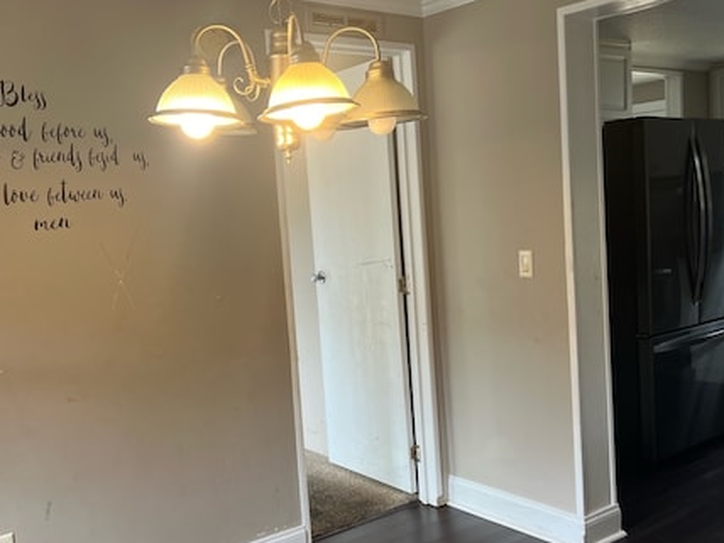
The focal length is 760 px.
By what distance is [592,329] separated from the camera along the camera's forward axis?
302cm

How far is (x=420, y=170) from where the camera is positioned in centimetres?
341

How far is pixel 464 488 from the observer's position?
3.49 m

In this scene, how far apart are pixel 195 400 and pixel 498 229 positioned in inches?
56.1

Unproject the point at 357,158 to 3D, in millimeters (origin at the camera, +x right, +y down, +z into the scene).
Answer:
(-21, -551, 3688)

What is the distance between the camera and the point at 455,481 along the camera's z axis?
11.6ft

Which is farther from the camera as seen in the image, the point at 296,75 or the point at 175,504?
the point at 175,504

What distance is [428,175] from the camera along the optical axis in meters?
3.46

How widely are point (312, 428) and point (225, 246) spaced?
1.95m

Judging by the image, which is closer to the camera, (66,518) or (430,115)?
(66,518)

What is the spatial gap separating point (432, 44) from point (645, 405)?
2.01 metres

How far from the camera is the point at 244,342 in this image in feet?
9.52

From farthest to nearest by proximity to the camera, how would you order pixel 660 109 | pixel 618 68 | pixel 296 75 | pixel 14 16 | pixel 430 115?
pixel 660 109, pixel 618 68, pixel 430 115, pixel 14 16, pixel 296 75

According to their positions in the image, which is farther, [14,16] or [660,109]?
[660,109]

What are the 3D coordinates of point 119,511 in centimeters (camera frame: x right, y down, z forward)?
(-85, 84, 263)

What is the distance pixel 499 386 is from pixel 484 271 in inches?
19.9

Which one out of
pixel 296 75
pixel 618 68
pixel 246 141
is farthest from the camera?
pixel 618 68

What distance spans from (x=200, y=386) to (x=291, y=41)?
1674 mm

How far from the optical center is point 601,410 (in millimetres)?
3078

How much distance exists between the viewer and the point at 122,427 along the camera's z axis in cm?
262

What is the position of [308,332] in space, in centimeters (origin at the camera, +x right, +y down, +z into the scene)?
(-31, 35, 437)

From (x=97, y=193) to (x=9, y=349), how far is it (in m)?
0.58

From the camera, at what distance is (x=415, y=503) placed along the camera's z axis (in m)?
3.60
